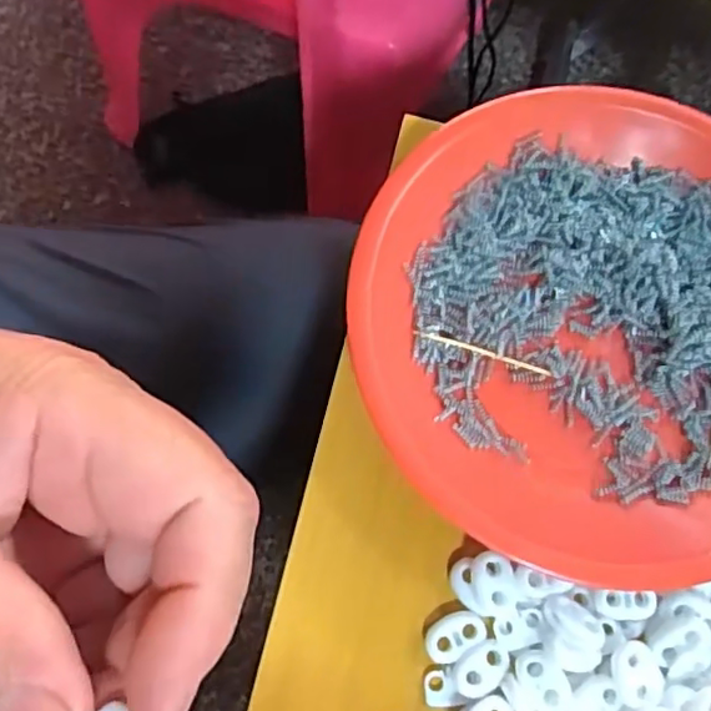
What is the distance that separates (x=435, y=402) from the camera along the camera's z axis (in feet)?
0.898

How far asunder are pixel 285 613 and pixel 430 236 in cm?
15.5

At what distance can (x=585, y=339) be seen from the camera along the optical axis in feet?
0.957

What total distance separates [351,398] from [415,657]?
9.9 cm

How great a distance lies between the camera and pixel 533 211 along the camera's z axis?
0.987 feet

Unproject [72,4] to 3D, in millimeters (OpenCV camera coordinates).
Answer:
(-366, -451, 982)

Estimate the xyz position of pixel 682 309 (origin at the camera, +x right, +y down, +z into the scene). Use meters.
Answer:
(0.130, -0.017, 0.288)

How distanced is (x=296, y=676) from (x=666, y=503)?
0.152 meters

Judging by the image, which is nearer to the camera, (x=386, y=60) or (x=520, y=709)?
(x=520, y=709)

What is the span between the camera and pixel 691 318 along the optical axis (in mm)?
287

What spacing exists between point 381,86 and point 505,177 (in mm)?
385

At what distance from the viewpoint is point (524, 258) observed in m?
0.298

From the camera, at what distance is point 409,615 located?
25.4 centimetres

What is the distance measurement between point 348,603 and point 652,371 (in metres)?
0.151

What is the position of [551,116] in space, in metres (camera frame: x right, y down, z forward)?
(0.081, -0.097, 0.304)

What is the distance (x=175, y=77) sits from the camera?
987mm

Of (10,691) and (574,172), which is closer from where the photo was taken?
(10,691)

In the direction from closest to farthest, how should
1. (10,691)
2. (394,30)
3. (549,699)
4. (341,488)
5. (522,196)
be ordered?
(10,691), (549,699), (341,488), (522,196), (394,30)

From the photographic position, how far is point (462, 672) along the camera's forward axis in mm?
243

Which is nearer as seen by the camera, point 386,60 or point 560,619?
point 560,619

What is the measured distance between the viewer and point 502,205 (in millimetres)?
300

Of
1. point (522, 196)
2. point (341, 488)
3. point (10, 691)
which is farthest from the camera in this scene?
point (522, 196)

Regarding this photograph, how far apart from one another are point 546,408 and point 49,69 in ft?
3.000
